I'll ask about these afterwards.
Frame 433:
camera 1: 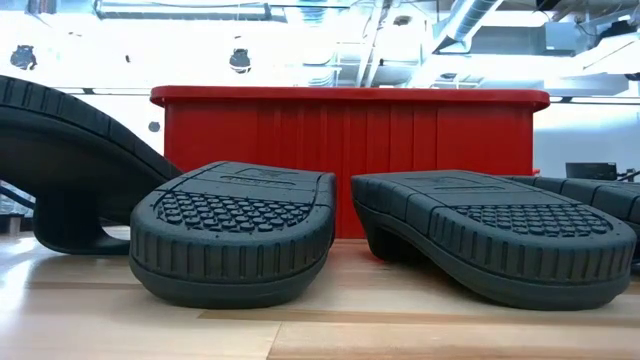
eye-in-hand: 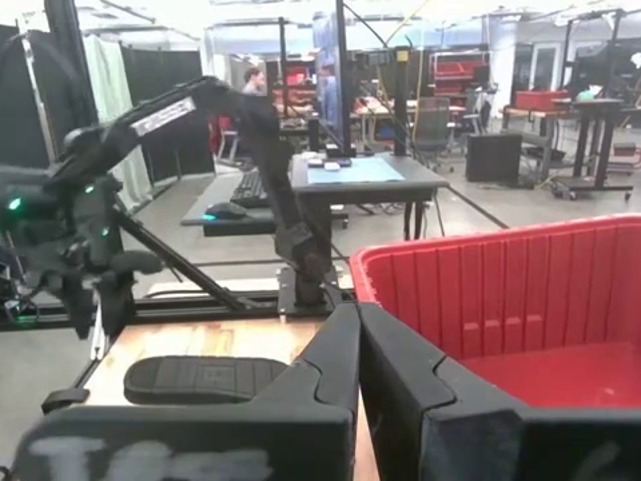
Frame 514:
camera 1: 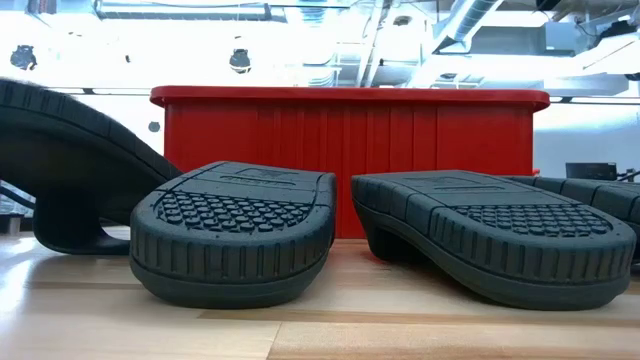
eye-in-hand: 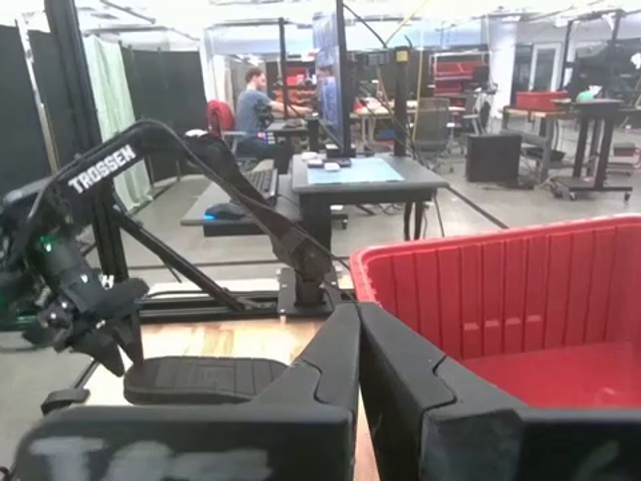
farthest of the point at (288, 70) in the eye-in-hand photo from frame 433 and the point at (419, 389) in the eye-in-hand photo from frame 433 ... point at (288, 70) in the eye-in-hand photo from frame 433
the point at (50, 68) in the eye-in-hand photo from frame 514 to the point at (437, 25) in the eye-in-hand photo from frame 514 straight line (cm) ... 386.3
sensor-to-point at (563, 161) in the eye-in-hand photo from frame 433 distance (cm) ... 475.9
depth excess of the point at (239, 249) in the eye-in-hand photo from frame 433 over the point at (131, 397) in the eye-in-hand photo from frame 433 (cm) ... 284.9
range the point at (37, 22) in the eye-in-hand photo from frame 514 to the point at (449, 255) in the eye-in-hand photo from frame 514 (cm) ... 417.3
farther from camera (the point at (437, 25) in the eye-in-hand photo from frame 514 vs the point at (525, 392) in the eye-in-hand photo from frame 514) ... point at (437, 25) in the eye-in-hand photo from frame 514
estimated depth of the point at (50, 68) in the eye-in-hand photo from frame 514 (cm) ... 349.1
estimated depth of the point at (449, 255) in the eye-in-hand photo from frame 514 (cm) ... 61.1
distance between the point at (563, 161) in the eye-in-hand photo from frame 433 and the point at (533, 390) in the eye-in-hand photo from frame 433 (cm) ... 491.0
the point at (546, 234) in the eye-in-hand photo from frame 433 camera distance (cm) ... 60.9
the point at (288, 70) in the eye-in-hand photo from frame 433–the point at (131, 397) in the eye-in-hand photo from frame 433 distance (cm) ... 475.7
